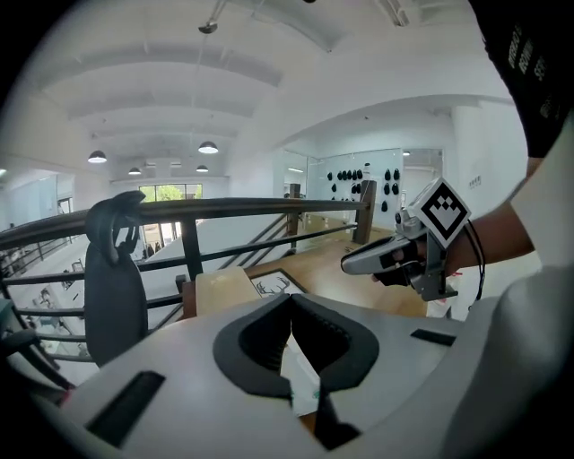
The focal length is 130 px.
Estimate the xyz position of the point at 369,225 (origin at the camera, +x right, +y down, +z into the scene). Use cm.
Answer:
(95.7, -3.2, 145.5)

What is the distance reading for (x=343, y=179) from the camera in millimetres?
3497

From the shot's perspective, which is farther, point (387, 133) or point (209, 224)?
point (387, 133)

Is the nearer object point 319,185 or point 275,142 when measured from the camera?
point 275,142

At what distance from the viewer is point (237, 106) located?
2.89 meters

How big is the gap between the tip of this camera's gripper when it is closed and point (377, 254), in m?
0.13

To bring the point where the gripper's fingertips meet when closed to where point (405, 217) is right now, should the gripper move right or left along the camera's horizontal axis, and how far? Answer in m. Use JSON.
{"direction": "right", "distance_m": 0.173}

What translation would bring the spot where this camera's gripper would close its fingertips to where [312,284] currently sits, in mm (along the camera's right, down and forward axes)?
(76, 146, 342)

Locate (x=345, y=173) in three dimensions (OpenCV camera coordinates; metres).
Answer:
(1.576, -1.517, 3.430)

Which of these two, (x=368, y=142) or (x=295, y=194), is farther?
(x=368, y=142)

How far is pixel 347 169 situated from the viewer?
11.064 feet

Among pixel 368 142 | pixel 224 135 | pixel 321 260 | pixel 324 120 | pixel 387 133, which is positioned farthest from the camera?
pixel 224 135

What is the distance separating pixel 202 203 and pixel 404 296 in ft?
2.60

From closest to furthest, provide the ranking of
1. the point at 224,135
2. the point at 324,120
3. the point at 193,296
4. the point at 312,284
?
the point at 193,296 < the point at 312,284 < the point at 324,120 < the point at 224,135

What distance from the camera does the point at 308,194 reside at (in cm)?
418.3

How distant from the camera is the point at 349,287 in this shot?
43.3 cm

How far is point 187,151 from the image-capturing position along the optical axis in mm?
4169

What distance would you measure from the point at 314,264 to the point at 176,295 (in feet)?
2.07

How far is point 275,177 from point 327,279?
3181 millimetres

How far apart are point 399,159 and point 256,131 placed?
355.6cm

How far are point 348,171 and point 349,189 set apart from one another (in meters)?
0.50

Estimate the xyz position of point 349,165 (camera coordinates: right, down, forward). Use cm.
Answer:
(164.8, -171.2, 330.7)

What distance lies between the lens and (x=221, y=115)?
297.1 cm

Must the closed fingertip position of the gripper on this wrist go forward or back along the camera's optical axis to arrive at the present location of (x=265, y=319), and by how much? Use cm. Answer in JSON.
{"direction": "back", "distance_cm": 3.7}

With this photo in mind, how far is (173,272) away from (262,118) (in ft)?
12.20

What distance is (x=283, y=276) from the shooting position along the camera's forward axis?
48.3 centimetres

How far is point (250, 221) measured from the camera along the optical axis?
7.056ft
